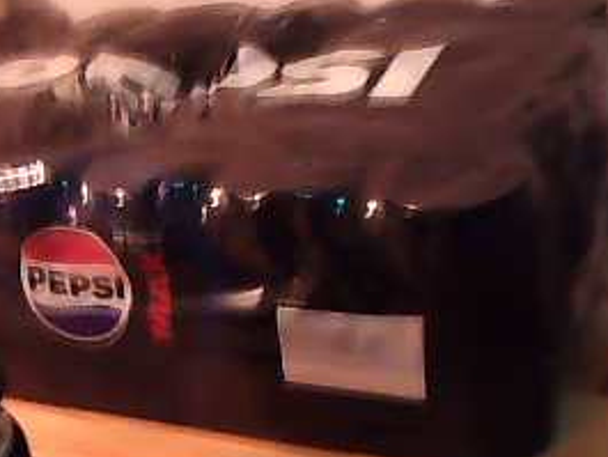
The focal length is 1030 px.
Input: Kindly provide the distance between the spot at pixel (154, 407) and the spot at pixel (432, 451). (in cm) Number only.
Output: 13.0
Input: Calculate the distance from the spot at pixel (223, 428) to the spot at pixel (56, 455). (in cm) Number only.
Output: 8.1
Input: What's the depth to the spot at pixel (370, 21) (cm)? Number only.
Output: 57.0
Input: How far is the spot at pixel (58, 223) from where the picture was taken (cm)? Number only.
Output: 45.2
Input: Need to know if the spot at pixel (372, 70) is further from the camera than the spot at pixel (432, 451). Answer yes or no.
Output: Yes.
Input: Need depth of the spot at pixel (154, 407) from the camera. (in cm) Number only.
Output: 47.4
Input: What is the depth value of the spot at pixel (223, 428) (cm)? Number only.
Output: 46.5
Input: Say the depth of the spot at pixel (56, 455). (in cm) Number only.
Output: 46.8
